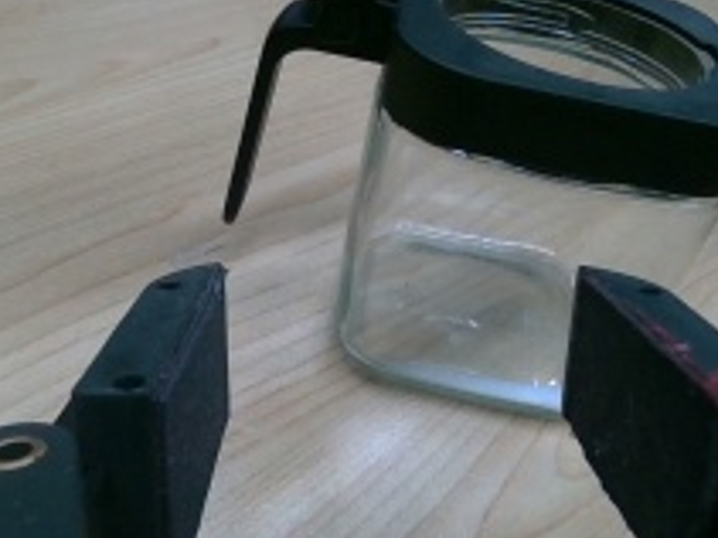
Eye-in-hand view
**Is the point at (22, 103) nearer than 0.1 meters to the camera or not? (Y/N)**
N

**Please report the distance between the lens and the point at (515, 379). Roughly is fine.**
0.18 meters

